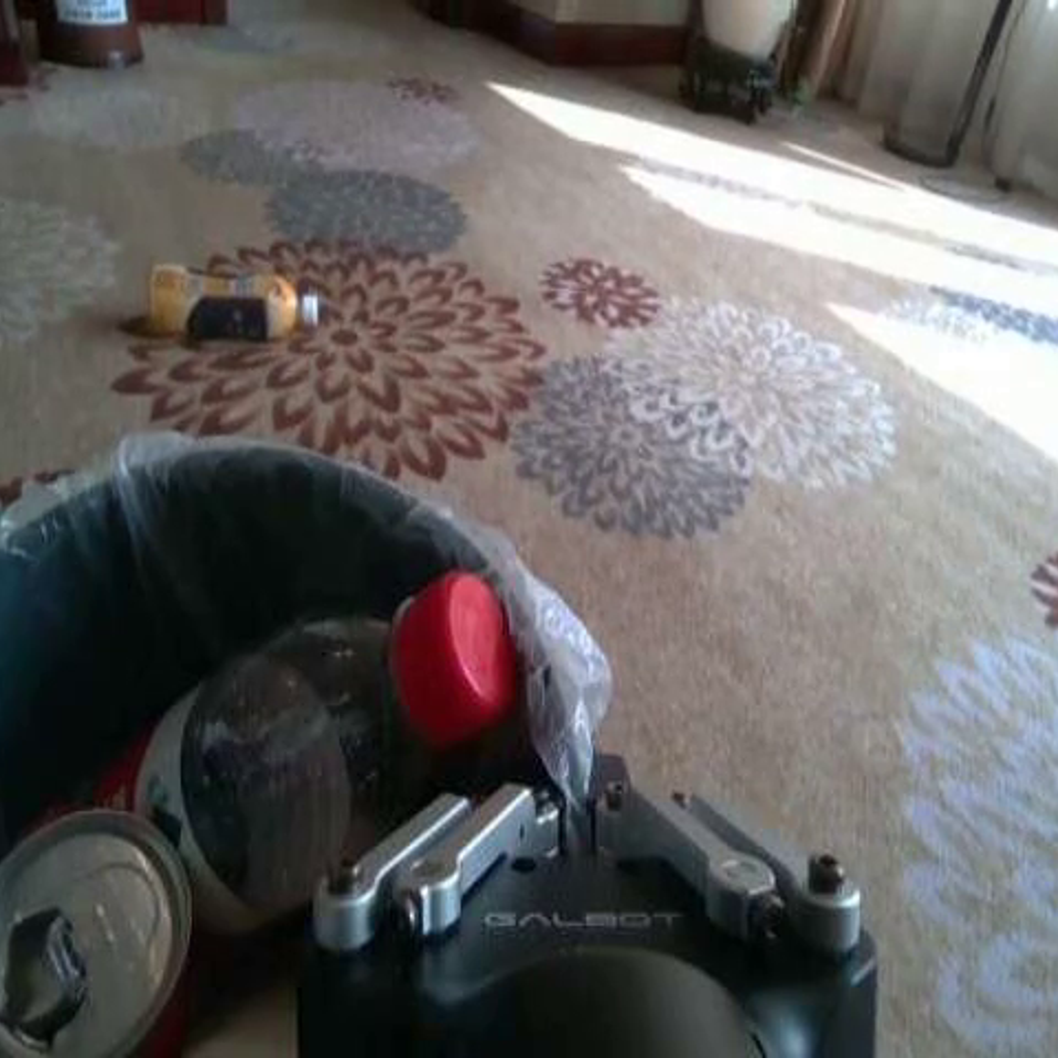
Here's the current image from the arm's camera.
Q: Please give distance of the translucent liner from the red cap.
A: 11.9 centimeters
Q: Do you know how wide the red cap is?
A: 3.0 centimeters
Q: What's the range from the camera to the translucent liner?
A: 21.7 centimeters
